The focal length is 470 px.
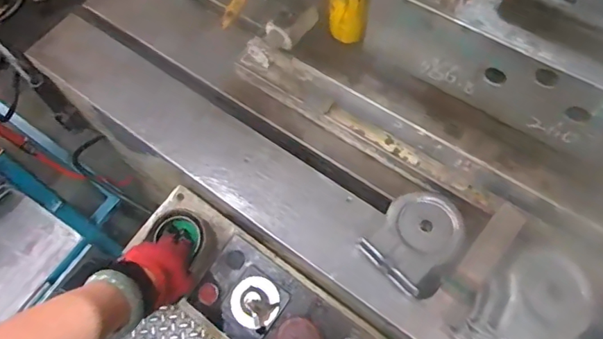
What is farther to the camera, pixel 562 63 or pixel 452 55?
pixel 452 55

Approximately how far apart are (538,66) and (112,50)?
0.685 meters

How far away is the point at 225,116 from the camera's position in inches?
28.93

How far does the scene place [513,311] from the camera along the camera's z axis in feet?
1.774

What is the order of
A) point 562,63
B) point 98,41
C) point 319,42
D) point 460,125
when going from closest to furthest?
1. point 562,63
2. point 460,125
3. point 319,42
4. point 98,41

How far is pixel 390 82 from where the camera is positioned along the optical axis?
0.597 metres

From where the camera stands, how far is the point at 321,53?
63.1cm

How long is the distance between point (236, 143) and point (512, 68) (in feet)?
1.319

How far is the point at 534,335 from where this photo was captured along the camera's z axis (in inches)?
21.06

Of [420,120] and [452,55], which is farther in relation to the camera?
[420,120]

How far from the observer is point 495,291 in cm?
56.5

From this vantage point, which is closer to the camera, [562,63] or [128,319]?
[562,63]

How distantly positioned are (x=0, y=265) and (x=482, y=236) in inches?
40.33

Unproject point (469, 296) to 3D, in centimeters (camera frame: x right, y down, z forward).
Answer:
(20.0, 15.1, 59.1)

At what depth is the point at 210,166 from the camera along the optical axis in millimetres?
716

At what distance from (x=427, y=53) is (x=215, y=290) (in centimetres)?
43.0

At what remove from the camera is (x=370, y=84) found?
0.603 m

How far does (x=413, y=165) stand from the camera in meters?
0.664

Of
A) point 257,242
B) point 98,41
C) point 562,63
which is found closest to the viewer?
point 562,63

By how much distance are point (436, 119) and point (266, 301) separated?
34.1cm

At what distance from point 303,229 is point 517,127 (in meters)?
0.304

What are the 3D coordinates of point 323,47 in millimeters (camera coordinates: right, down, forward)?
(29, -165, 633)

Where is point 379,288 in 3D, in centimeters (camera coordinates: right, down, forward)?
(10.2, 15.5, 64.1)
